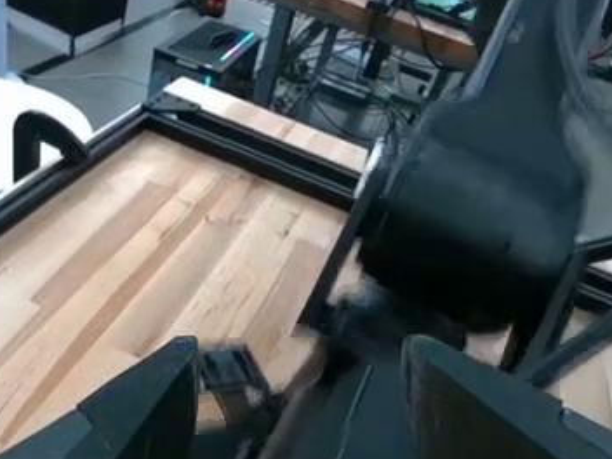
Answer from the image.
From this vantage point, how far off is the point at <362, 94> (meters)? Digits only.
2.71

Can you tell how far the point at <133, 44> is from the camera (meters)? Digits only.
3.22

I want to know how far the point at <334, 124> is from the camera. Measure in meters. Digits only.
2.43

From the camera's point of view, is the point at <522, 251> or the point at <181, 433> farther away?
point at <522, 251>

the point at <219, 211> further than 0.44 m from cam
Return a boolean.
True

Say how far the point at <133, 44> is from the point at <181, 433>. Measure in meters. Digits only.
3.46

